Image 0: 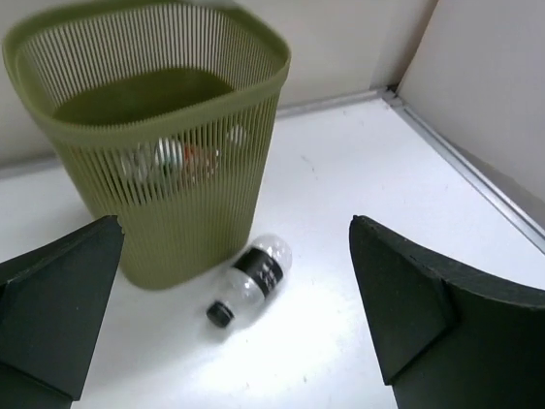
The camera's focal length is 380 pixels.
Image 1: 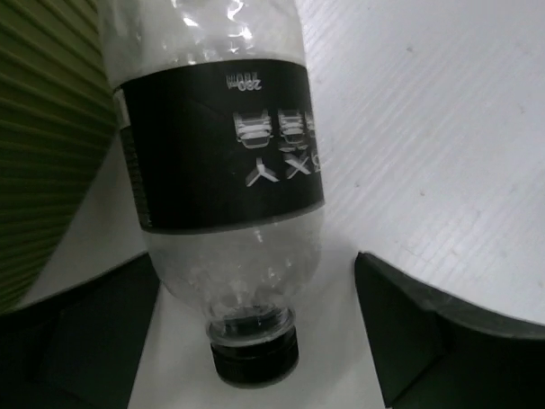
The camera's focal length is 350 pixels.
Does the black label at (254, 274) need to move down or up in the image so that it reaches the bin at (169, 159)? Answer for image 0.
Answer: up
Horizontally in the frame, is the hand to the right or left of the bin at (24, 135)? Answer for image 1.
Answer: right
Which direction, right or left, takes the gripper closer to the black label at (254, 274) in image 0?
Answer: right
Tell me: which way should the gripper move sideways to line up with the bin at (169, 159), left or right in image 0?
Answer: left
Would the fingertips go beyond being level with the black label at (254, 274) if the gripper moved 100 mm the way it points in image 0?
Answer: no
